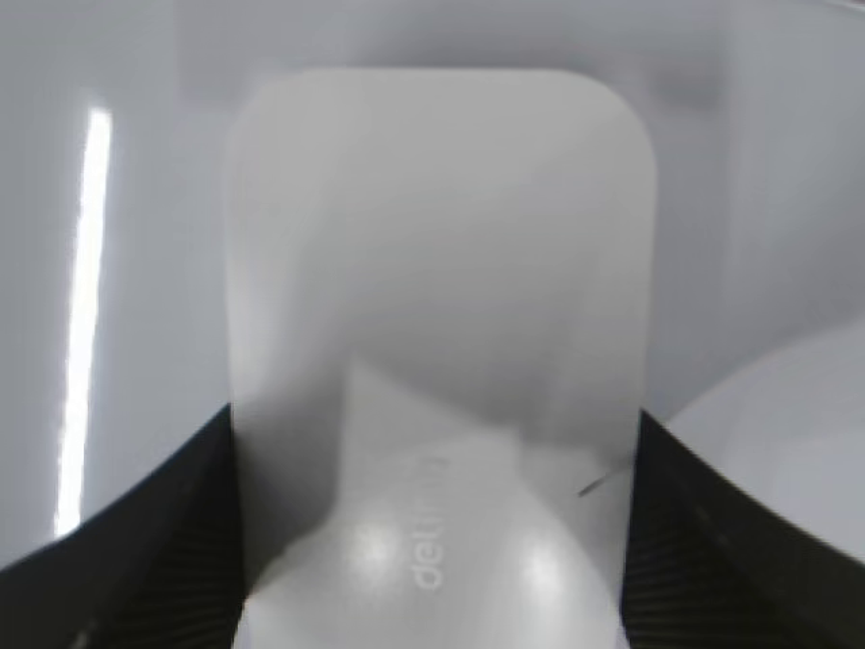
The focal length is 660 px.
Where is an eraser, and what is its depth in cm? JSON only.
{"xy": [438, 338], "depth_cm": 9.5}
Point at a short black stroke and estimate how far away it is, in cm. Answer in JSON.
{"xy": [595, 483], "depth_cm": 10.0}
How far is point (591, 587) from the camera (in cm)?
10.3
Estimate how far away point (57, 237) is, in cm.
13.0
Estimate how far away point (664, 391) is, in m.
0.126
